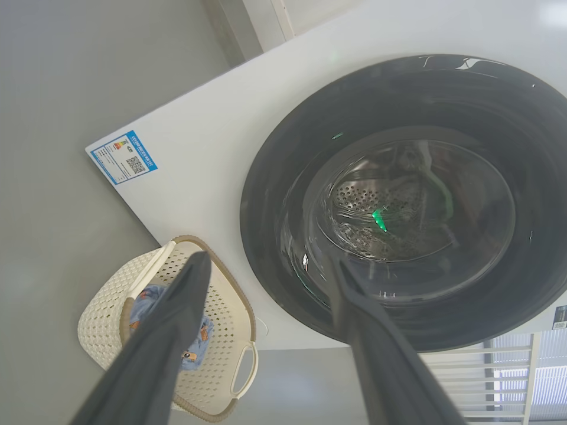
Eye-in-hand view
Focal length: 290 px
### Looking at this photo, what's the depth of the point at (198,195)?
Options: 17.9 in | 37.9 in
17.9 in

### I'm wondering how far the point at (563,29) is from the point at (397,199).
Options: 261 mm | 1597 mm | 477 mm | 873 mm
261 mm

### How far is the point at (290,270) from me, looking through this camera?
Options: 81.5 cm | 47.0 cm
47.0 cm

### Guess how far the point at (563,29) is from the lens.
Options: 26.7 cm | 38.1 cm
26.7 cm

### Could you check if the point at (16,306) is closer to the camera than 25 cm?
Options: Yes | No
No

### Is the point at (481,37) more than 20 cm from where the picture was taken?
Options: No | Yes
Yes

